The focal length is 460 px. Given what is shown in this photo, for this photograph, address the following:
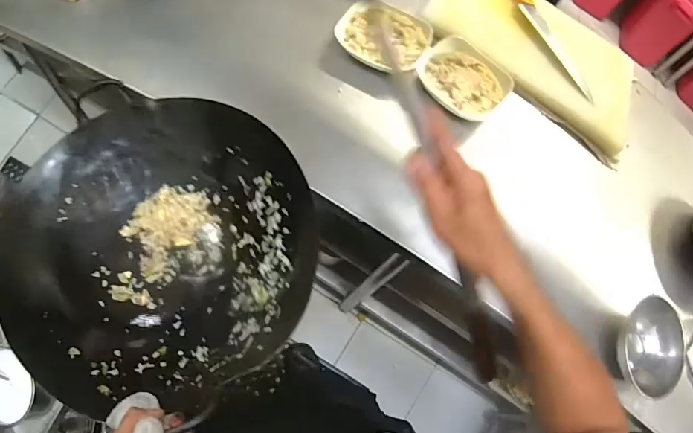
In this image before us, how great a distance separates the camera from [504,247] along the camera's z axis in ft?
1.237

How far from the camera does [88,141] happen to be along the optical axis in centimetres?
58.1

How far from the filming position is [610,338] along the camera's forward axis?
627mm

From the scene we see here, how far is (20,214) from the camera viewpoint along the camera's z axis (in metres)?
0.527

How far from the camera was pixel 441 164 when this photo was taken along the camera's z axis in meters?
0.393

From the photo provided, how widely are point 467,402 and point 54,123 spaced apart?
173.2cm

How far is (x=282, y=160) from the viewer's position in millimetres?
596

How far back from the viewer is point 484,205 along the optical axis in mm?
374

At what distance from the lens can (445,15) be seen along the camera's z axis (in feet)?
2.623

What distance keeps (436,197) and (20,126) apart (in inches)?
66.44

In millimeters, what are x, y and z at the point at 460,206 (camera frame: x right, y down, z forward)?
(96, -10, 377)

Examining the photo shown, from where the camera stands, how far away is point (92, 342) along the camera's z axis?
504mm

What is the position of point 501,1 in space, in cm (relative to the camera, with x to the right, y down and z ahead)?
(32.8, -44.0, 82.7)

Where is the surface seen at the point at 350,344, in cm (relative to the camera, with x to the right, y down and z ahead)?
(1.8, 39.7, 139.9)

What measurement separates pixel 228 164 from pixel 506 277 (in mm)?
414
